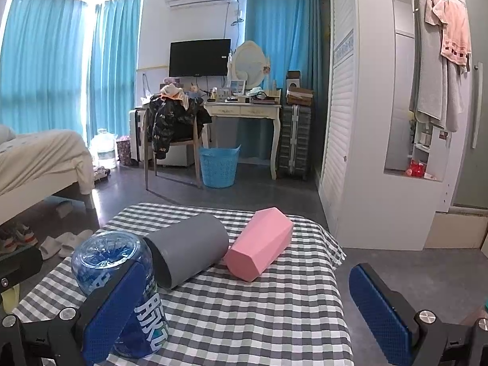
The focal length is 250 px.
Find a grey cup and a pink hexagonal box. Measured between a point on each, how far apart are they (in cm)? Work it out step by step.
Grey cup: pixel (189, 247), depth ≈ 27.2 cm
Pink hexagonal box: pixel (260, 242), depth ≈ 29.7 cm
Difference across the image ≈ 8.2 cm
Depth difference = 29.7 − 27.2 = 2.5 cm
Straight-line distance = √(difference across the image² + depth difference²) = √(8.2² + 2.5²) = 8.6 cm
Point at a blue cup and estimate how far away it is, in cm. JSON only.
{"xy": [109, 254], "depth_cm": 16.3}
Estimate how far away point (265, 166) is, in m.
2.668
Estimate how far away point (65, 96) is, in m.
2.516
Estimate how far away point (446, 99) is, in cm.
82.6
